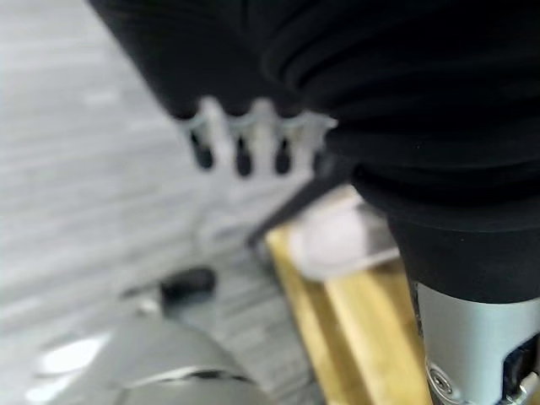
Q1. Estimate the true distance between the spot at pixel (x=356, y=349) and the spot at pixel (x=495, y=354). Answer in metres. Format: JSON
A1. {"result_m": 0.239}

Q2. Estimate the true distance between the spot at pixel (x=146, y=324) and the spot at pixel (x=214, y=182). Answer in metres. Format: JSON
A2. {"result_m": 0.444}

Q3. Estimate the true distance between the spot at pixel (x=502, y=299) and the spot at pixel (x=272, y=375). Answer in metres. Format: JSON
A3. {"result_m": 0.558}

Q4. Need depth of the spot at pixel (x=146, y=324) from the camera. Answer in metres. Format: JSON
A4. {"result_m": 0.202}

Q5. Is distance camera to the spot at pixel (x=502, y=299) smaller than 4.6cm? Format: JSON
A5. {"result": false}

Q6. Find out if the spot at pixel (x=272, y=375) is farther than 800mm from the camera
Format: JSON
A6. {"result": false}

